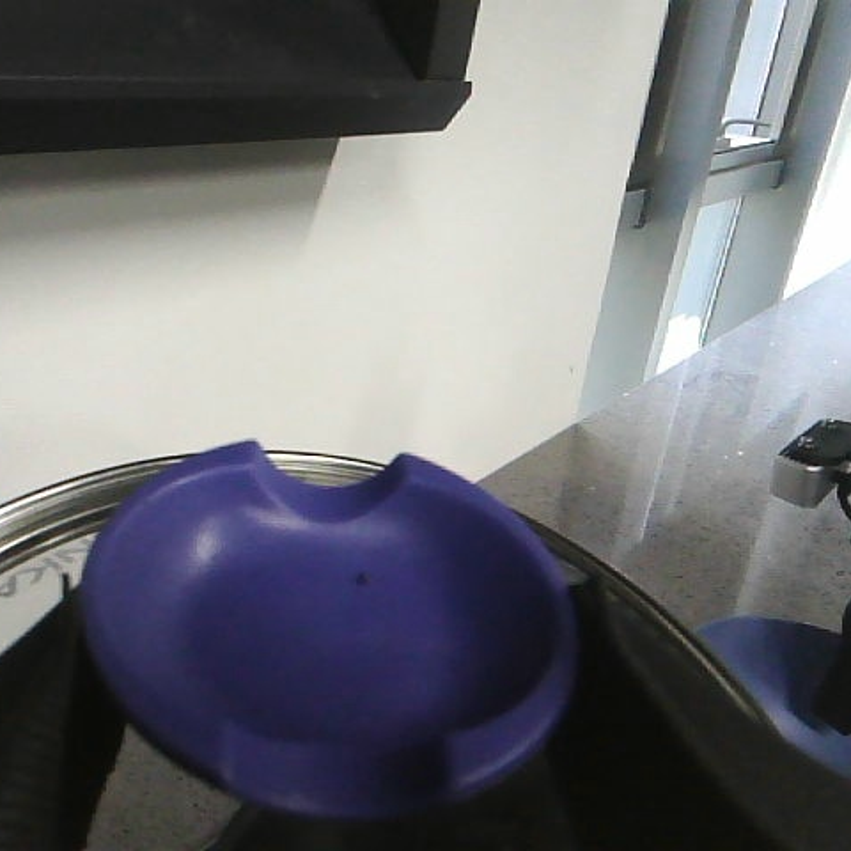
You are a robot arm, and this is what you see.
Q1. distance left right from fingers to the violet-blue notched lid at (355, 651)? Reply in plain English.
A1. Roughly 0.002 m to the right for the violet-blue notched lid at (355, 651).

